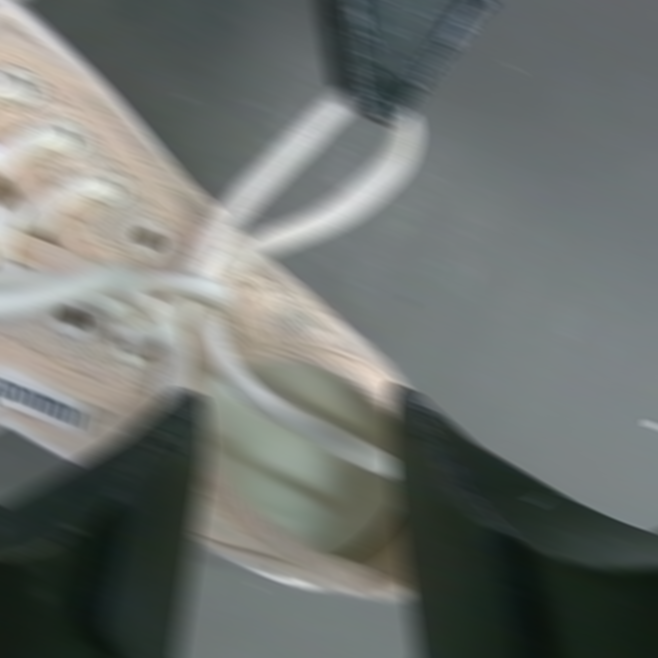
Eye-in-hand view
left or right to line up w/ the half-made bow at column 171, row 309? left
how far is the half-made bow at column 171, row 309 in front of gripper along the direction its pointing about 1.2 cm
